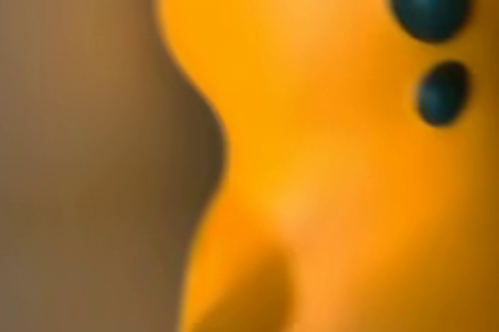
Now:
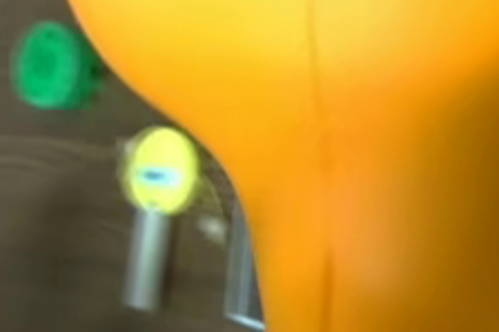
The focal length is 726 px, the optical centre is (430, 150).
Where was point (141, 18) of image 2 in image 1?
moved
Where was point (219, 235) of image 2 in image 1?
out of view
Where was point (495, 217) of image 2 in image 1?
moved
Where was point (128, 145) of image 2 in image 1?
out of view
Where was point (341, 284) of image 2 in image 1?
moved
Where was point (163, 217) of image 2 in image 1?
out of view
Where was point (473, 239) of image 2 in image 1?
moved
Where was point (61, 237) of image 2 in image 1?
out of view
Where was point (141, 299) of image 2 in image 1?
out of view
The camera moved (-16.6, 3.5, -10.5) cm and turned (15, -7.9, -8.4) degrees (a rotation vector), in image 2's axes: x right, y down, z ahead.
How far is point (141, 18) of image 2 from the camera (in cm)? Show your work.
Match in image 1: it moved, so can't triangulate
Estimated depth ≈ 6.9 cm
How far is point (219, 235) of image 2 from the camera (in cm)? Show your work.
Match in image 1: out of view, so can't triangulate
Estimated depth ≈ 39.8 cm
